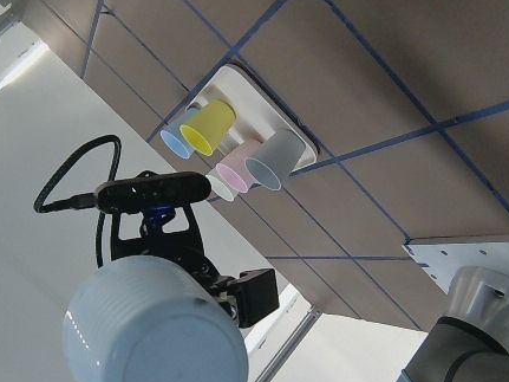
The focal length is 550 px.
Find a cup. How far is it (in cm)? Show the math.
Position in the image: (206, 129)
Endpoints: (190, 144), (229, 105)
Apparent size = √((229 - 190)² + (144 - 105)²) = 55 px
Physical size ≈ 10.2 cm
Distance = focal length × physical size / apparent size = 550 × 10.2 / 55 = 102.0 cm
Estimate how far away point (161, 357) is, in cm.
23.3
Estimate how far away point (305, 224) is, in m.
1.183
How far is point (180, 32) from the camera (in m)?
0.910
